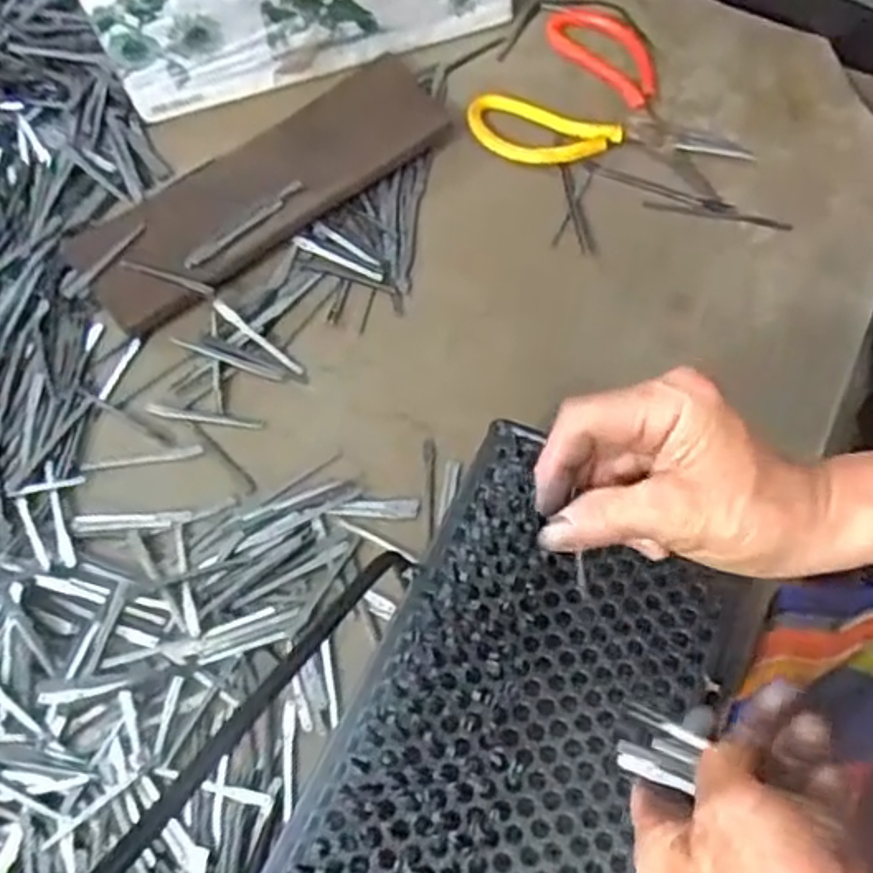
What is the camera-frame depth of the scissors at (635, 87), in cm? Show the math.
Edges: (474, 98), (751, 161)
True size across the view ≈ 20.3 cm
Apparent size = √((751 − 474)² + (161 − 98)²) = 284 px
Focal length ≈ 940 px
Distance = focal length × true size / apparent size = 940 × 20.3 / 284 = 67.2 cm
